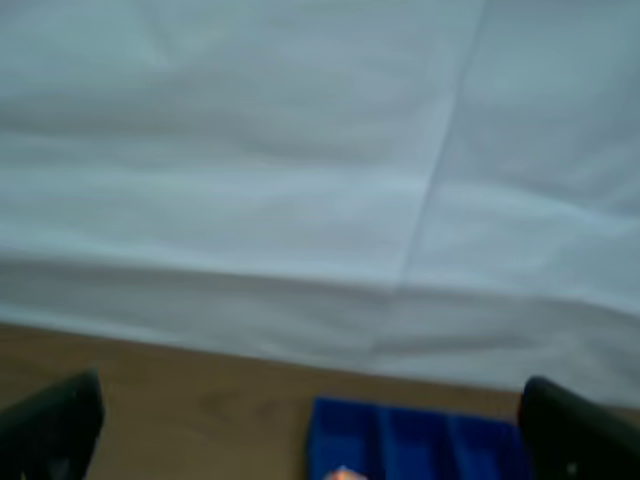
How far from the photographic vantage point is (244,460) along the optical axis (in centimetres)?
58.4

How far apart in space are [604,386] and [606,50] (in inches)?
23.18

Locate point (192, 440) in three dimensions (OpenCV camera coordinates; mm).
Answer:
(-178, 280, 592)

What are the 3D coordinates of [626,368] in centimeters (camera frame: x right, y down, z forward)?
(52.9, 22.3, 76.5)

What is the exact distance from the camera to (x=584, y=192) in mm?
590

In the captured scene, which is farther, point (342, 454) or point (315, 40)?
point (342, 454)

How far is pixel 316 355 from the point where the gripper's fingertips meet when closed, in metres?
0.654

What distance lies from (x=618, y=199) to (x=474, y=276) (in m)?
0.212

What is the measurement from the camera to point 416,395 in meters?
0.741

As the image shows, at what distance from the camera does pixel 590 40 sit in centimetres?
49.8

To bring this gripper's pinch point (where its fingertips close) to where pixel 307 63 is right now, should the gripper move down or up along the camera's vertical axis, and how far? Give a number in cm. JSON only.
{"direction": "up", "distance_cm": 24.2}

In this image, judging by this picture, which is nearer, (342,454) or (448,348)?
(342,454)

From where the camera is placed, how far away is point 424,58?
0.503 meters

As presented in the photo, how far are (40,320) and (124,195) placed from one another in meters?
0.297

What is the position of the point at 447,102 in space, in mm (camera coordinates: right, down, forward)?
(153, -166, 527)

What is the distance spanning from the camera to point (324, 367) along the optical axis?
0.750 m

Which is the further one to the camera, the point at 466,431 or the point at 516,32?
the point at 466,431

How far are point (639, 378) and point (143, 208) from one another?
0.881 metres

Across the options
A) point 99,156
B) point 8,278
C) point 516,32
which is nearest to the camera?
point 516,32

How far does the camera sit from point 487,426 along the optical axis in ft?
2.062

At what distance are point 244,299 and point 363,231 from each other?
21.3 centimetres

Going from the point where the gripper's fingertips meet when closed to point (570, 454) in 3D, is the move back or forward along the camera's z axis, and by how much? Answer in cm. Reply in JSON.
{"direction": "back", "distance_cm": 2.1}

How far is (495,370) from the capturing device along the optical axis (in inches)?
29.92

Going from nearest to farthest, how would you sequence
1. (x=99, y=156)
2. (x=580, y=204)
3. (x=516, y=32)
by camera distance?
(x=516, y=32)
(x=99, y=156)
(x=580, y=204)

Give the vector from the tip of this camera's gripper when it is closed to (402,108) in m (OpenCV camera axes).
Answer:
(0.103, -0.196, 0.435)

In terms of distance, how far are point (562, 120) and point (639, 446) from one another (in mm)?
564

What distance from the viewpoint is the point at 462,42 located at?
0.496m
